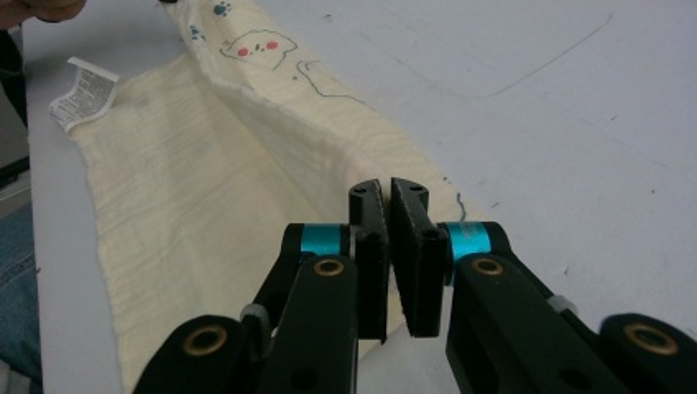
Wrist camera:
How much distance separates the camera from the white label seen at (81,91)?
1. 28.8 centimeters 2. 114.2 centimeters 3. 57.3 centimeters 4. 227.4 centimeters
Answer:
1
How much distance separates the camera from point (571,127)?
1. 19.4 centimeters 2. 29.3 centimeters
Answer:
1
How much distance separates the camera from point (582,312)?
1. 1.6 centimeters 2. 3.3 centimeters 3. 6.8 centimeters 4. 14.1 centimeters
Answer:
4
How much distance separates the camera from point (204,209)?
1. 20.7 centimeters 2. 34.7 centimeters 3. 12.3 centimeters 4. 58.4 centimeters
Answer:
1
